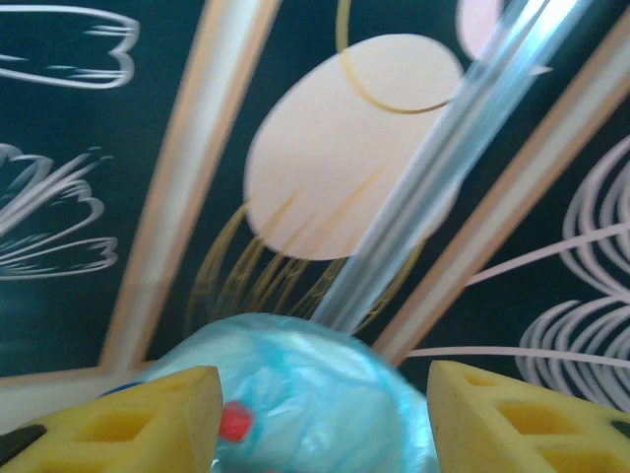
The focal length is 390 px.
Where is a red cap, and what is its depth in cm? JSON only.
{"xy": [234, 423], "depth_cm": 29.7}
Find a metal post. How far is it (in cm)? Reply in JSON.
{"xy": [433, 188], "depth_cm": 42.1}
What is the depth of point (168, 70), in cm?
25.5
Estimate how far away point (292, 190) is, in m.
0.372
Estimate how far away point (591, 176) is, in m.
0.326
